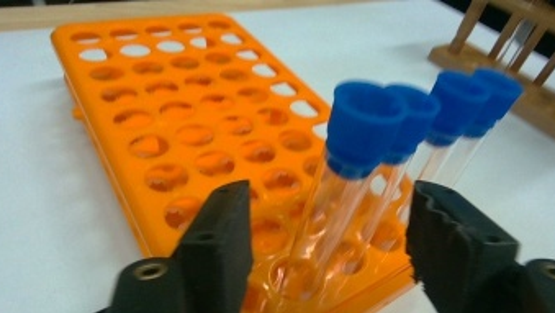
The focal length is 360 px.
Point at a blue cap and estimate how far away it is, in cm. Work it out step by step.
Pixel: (421, 104)
Edges: (410, 154), (413, 87)
Span in the image = √((413 − 410)² + (154 − 87)²) = 67 px
Real span ≈ 1.8 cm
Distance = focal length × real span / span in the image = 360 × 1.8 / 67 = 9.7 cm
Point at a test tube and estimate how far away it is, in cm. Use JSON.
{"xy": [323, 228], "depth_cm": 10.7}
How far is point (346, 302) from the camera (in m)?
0.130
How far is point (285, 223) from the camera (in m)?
0.148
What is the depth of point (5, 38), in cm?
28.6
